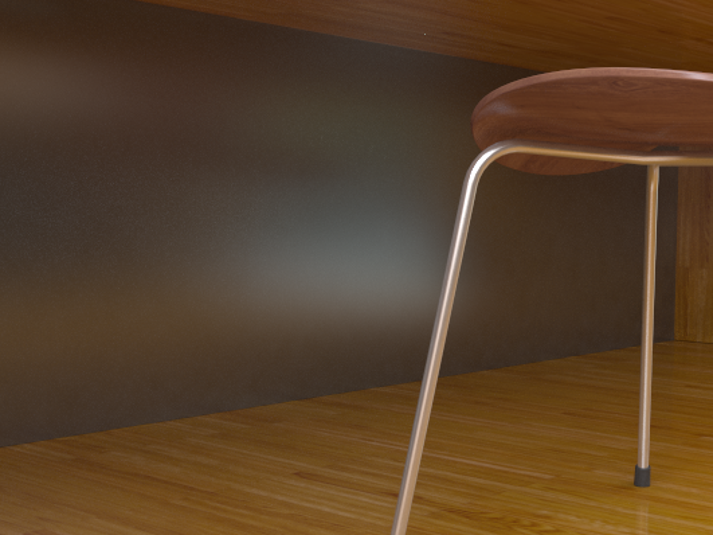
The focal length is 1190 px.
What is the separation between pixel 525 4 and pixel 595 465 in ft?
1.90

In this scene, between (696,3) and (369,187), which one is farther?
(369,187)

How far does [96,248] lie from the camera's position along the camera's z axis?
5.10ft

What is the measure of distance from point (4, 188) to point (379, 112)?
66cm

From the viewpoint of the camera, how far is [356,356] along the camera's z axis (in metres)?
1.91

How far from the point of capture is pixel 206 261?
1.68 meters

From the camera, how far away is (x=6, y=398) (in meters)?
1.48

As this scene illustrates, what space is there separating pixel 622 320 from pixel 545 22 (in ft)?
3.36

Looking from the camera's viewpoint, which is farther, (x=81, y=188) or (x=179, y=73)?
(x=179, y=73)

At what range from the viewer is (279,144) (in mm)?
1769

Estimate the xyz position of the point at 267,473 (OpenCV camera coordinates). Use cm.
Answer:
(-10, 23, 134)

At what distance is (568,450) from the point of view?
1.46 meters

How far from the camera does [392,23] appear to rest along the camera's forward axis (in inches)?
66.7

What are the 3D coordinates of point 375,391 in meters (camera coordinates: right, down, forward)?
(0.03, 0.20, 1.91)

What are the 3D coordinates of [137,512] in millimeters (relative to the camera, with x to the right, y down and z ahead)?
(-208, 234, 1177)

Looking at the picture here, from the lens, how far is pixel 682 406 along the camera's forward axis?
1785 millimetres

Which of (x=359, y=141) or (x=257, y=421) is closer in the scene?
(x=257, y=421)

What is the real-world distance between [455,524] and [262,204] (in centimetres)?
74

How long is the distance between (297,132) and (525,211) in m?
0.60

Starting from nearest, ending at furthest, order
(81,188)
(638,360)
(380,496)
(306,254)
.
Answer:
(380,496), (81,188), (306,254), (638,360)

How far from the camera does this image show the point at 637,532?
1.10 m

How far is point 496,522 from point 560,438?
0.42m

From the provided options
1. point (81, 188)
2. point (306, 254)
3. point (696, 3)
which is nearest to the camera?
point (696, 3)
